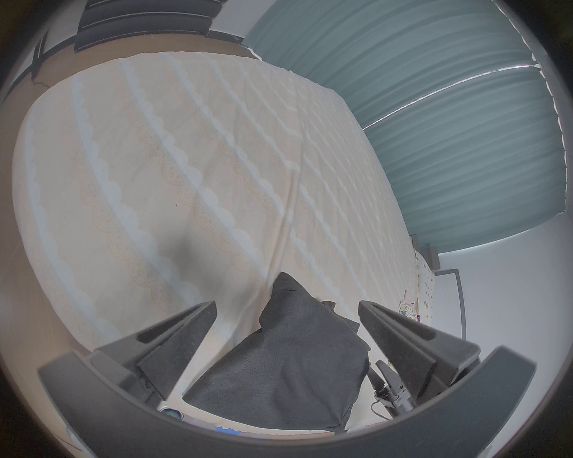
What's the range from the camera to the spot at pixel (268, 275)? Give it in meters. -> 0.177 m or so.
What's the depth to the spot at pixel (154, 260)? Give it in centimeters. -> Approximately 10.4 cm.
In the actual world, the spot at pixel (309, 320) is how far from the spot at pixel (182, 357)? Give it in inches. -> They're about 5.3 in apart.
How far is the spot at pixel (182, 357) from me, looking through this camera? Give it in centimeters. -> 5.2 cm, roughly.
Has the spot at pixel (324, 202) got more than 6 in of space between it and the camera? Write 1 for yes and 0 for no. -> 1
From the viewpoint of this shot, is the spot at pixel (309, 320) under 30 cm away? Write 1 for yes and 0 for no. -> 1
